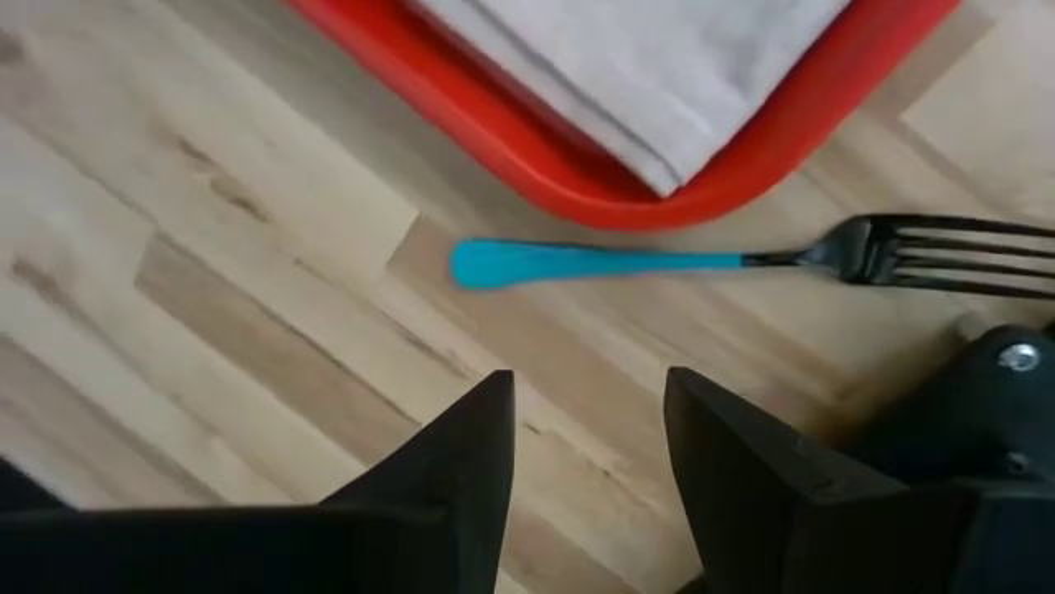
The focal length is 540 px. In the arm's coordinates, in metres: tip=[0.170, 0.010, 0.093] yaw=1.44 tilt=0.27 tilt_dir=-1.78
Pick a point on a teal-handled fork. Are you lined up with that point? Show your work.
Teal-handled fork: at (724, 261)
Spot straight below the gripper: (641, 258)
Gap right in the image: about 0.031 m
Gap up in the image: about 0.001 m
Image right, in the arm's axes = (cos(yaw), sin(yaw)) = (cos(1.44), sin(1.44)) = (0.130, 0.991)
Image up, in the arm's axes = (-sin(yaw), cos(yaw)) = (-0.991, 0.130)
Move = gap right * image right + gap up * image up = 0.031 * (0.130, 0.991) + 0.001 * (-0.991, 0.130) = (0.003, 0.031) m
Goal = tip + move = (0.170, 0.010) + (0.003, 0.031) = (0.173, 0.041) m
Length of the move = sqrt(0.003^2 + 0.031^2) = 0.031 m
Lined up (within 0.02 m)? 0.031 >= 0.02, so no
